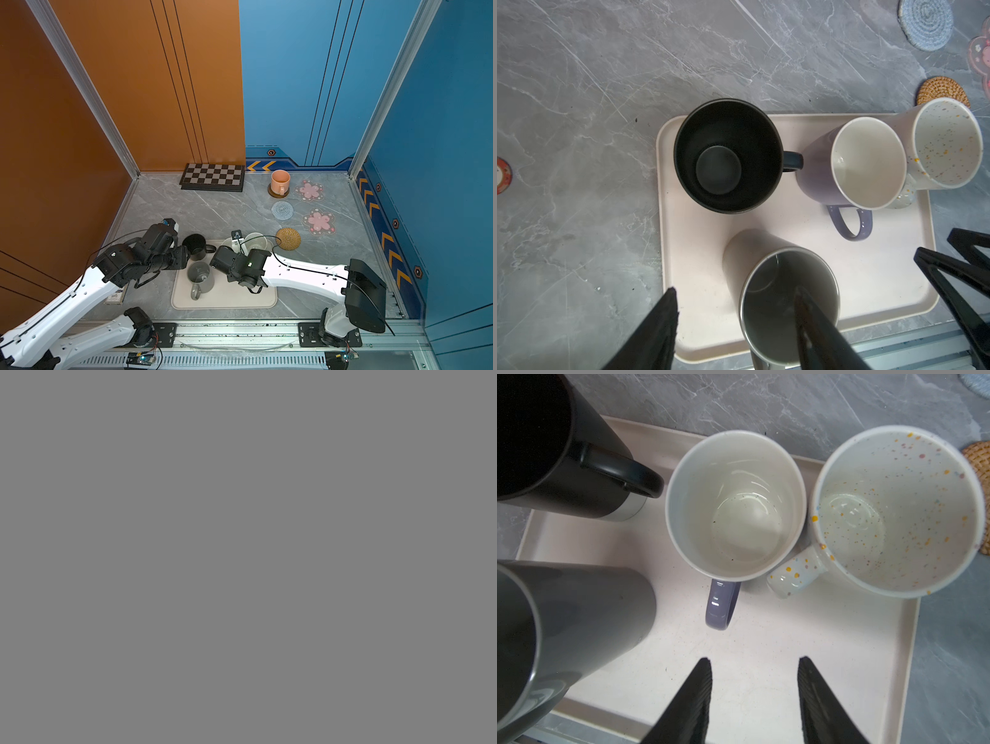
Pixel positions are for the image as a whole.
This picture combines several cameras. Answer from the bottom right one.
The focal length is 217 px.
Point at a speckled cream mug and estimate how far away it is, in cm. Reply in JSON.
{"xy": [896, 509], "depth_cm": 17.9}
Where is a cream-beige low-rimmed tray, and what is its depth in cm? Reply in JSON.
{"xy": [786, 625], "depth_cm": 20.4}
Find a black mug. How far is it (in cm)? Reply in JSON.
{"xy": [510, 425], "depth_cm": 15.9}
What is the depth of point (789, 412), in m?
0.231
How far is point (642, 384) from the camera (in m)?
0.244
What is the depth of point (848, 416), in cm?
22.7
